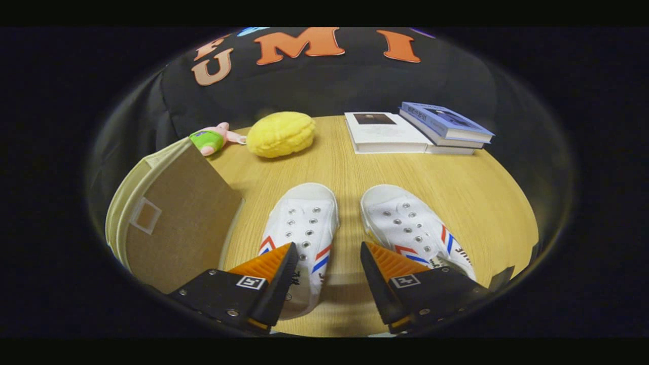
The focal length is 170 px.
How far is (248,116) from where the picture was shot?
2.130 feet

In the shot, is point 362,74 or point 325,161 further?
point 362,74

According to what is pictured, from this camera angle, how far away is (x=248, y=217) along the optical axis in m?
0.238

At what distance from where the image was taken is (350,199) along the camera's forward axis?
250 mm

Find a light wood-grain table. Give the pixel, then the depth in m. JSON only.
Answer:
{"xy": [456, 192], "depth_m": 0.235}

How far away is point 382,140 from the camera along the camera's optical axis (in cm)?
32.2

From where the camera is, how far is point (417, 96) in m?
0.537

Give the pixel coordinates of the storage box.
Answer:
(172, 213)

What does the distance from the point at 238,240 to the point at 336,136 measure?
0.352 meters

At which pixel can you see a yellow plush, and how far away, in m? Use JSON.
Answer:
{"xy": [281, 134], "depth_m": 0.289}

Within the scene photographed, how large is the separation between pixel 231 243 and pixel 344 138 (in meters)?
0.360

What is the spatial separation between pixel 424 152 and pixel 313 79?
0.532m

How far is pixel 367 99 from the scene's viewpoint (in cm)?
58.7

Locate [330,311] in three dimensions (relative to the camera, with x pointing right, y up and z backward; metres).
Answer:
(0.001, -0.153, -0.133)

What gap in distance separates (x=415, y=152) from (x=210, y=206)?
395mm

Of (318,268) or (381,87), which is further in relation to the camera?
(381,87)

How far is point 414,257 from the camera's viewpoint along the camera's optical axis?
13.3 centimetres

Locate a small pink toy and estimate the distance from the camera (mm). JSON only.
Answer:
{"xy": [213, 138], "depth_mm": 384}

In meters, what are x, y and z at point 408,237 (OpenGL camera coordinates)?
(0.082, -0.058, -0.152)

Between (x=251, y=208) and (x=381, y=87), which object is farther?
(x=381, y=87)

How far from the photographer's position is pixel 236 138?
1.462 ft
